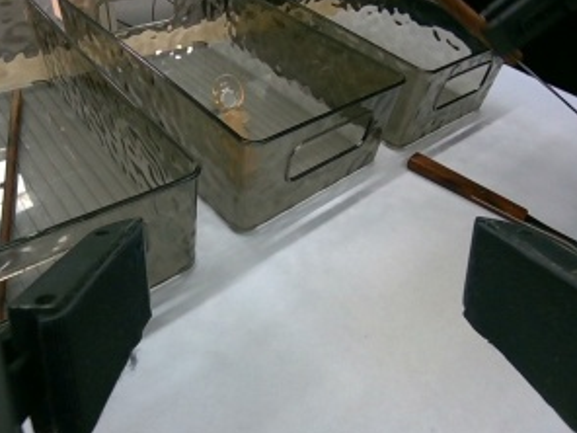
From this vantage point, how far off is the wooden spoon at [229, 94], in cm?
40.3 centimetres
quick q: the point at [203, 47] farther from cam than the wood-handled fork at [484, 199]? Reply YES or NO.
YES
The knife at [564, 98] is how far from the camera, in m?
0.495 metres
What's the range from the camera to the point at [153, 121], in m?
0.230 metres
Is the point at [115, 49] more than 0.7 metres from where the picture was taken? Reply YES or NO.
NO
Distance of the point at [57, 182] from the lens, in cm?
29.1 centimetres
